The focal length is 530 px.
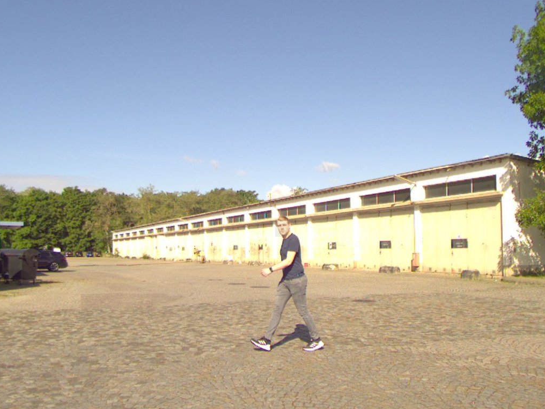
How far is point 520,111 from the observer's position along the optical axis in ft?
77.4

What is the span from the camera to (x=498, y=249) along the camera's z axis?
26762mm

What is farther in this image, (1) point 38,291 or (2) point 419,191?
(2) point 419,191

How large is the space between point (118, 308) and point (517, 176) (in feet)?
70.3

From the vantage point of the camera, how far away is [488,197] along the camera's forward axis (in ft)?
89.9

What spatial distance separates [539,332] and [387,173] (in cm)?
2474

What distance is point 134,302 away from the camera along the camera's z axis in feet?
45.2

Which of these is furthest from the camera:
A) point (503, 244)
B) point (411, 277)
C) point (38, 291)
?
point (503, 244)

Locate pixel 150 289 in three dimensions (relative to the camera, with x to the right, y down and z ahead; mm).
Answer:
(-4189, 2795, 17741)

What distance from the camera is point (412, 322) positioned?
10.1m

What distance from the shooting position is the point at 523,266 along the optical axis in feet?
86.8

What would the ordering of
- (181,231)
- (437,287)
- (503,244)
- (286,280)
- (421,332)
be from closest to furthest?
(286,280), (421,332), (437,287), (503,244), (181,231)

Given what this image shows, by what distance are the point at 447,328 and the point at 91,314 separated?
7169mm

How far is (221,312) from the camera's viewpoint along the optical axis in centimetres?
1137

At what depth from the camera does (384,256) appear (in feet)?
112

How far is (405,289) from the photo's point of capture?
1808cm

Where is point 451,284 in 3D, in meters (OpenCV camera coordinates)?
(6.73, 2.91, 20.44)

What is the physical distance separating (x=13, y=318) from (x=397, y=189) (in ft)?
86.3

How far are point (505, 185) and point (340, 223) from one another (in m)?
13.8

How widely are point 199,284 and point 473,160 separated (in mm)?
16028

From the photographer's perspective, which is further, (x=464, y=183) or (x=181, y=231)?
(x=181, y=231)

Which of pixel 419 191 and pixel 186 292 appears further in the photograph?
pixel 419 191

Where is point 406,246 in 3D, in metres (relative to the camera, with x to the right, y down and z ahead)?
(8.00, 2.44, 32.52)
